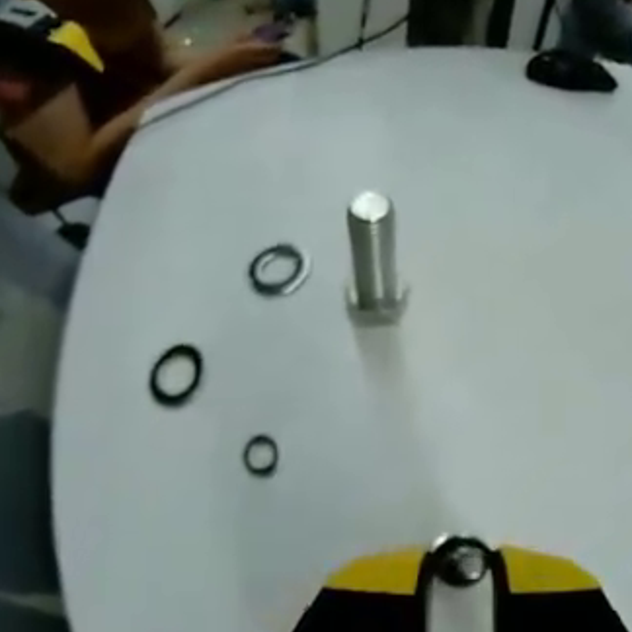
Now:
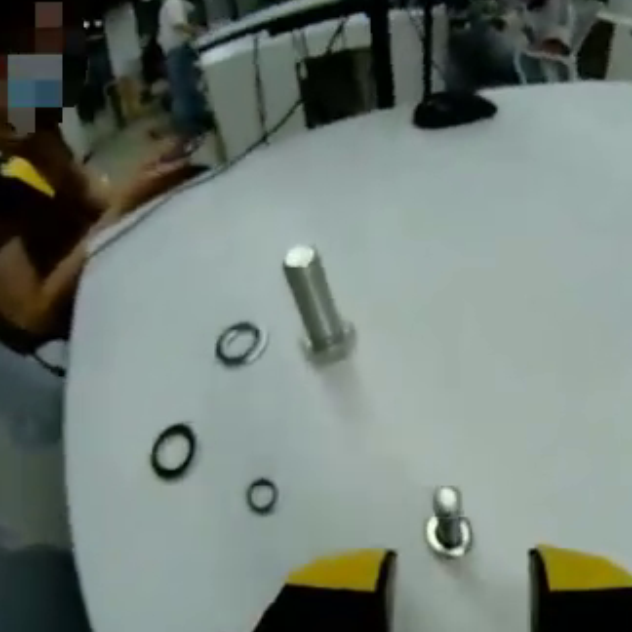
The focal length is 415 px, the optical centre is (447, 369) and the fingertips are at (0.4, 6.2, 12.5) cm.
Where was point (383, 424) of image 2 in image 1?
[412, 405]
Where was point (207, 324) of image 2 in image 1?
[246, 239]
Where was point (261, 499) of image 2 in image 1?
[260, 459]
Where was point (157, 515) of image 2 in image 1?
[145, 444]
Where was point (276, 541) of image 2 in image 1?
[268, 510]
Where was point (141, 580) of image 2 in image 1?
[115, 508]
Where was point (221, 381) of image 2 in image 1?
[247, 308]
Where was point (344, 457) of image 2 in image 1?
[362, 437]
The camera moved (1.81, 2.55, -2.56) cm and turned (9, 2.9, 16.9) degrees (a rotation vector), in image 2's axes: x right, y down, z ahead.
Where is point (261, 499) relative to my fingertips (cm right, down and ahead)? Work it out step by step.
Same point in image 1: (260, 459)
Lens distortion: large, but it mostly cancels out here
With the camera's turn undone = (260, 459) rotated by (-9, -2.9, -16.9) degrees = (270, 592)
Disparity in y = 592 - 499 = 93 px
Pixels from centre = 592 - 369 = 223 px
Depth = (focal length * move down - pixels from centre * move ahead) / disparity = (415 * 2.55 - 223 * (-2.56)) / 93 = (1058.25 - (-570.88)) / 93 = 1629.13 / 93 = 17.5 cm
Right of the camera ≈ -8.8 cm
Down from the camera ≈ 6.2 cm
From the fingertips = (right, down, depth) - fingertips = (-8.8, 6.2, 17.5) - (0.4, 6.2, 12.5) = (-9.2, 0.0, 5.0) cm
If I closed now, would that point be between the fingertips? no
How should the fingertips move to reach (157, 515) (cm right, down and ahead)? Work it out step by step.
Same point in image 1: (145, 444)
Lens distortion: large, but it mostly cancels out here
With the camera's turn undone = (145, 444) rotated by (-9, -2.9, -16.9) degrees = (141, 616)
Disparity in y = 616 - 515 = 101 px
Pixels from centre = 616 - 369 = 247 px
Depth = (focal length * move down - pixels from centre * move ahead) / disparity = (415 * 2.55 - 247 * (-2.56)) / 101 = (1058.25 - (-632.32)) / 101 = 1690.57 / 101 = 16.7 cm
Right of the camera ≈ -15.1 cm
Down from the camera ≈ 7.7 cm
From the fingertips = (right, down, depth) - fingertips = (-15.1, 7.7, 16.7) - (0.4, 6.2, 12.5) = (-15.5, 1.5, 4.2) cm
If I closed now, would that point be between the fingertips? no
